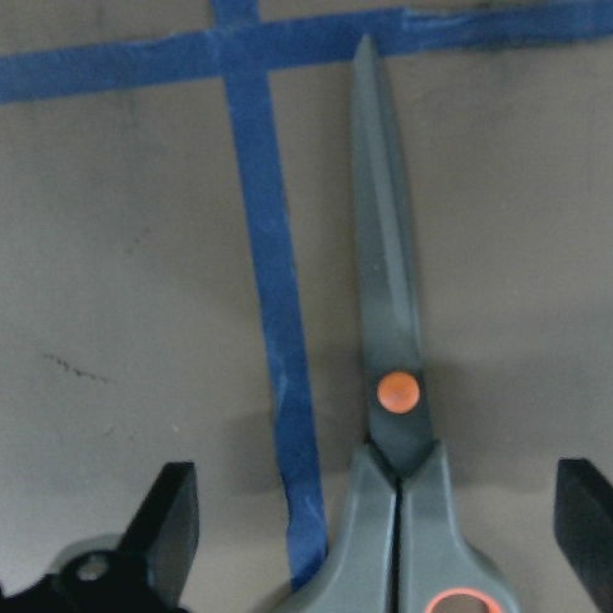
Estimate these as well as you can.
side-to-side offset of the scissors seen at x=401, y=558 from fingertips
(Unit: cm)
Right by 0.7 cm
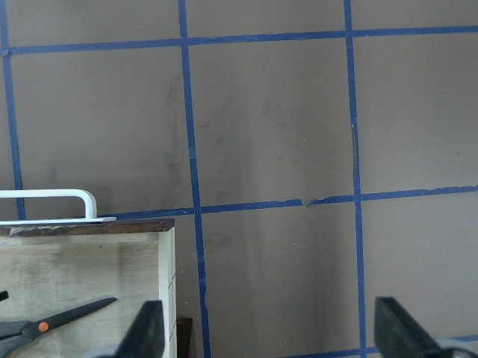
side-to-side offset of the scissors seen at x=19, y=333 from fingertips
(Unit: cm)
Left by 24.8 cm
